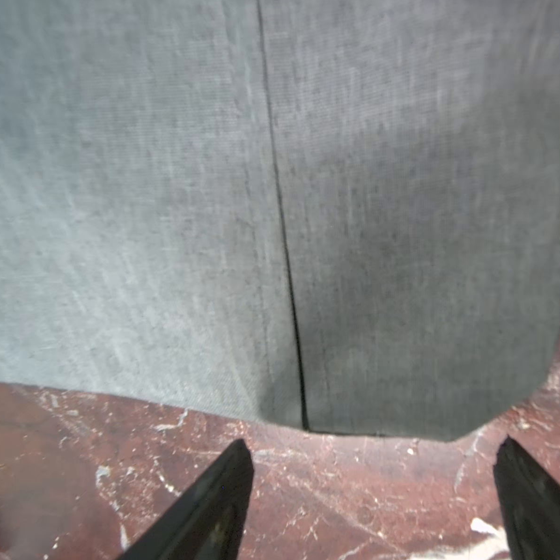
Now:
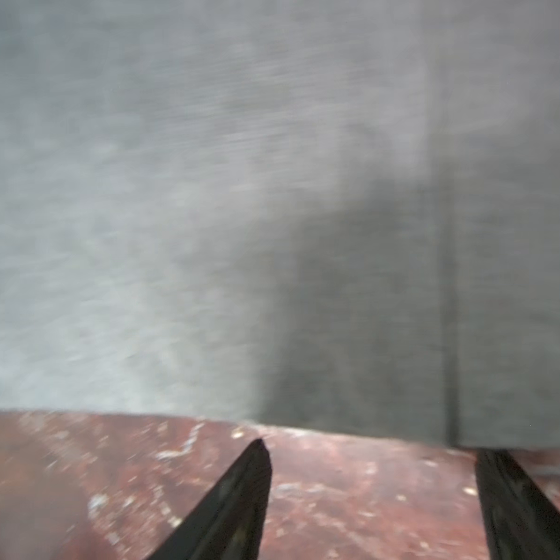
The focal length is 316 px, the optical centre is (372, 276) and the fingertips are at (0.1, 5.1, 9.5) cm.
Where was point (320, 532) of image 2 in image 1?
[292, 492]
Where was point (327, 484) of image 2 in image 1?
[297, 449]
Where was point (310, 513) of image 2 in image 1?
[283, 475]
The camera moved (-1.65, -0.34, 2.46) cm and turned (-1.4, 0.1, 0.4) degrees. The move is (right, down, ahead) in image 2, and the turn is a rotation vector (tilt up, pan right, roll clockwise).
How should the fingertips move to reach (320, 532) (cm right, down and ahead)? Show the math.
Match in image 1: (292, 492)
Lens distortion: small
With the camera's turn undone = (292, 492) rotated by (1.4, -0.1, -0.4) degrees = (294, 481)
Disparity in y = 481 - 532 = -51 px
Pixels from centre = 481 - 276 = 205 px
Depth = (focal length · move down - pixels from centre · move ahead) / disparity = (316 · (-0.34) - 205 · 2.46) / (-51) = (-107.44 - 504.3) / (-51) = -611.74 / (-51) = 12.0 cm
Right of the camera ≈ -2.0 cm
Down from the camera ≈ 9.1 cm
From the fingertips = (right, down, depth) - fingertips = (-2.0, 9.1, 12.0) - (0.1, 5.1, 9.5) = (-2.1, 4.0, 2.5) cm
If I closed now, would that point be between the fingertips? no
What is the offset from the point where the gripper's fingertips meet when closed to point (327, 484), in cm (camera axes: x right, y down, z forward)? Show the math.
Match in image 1: (297, 449)
Lens distortion: small
With the camera's turn undone = (297, 449) rotated by (1.4, -0.1, -0.4) degrees = (299, 440)
Disparity in y = 440 - 484 = -44 px
Pixels from centre = 440 - 276 = 164 px
Depth = (focal length · move down - pixels from centre · move ahead) / disparity = (316 · (-0.34) - 164 · 2.46) / (-44) = (-107.44 - 403.44) / (-44) = -510.88 / (-44) = 11.6 cm
Right of the camera ≈ -1.6 cm
Down from the camera ≈ 7.1 cm
From the fingertips = (right, down, depth) - fingertips = (-1.6, 7.1, 11.6) - (0.1, 5.1, 9.5) = (-1.7, 2.0, 2.1) cm
If I closed now, would that point be between the fingertips? no
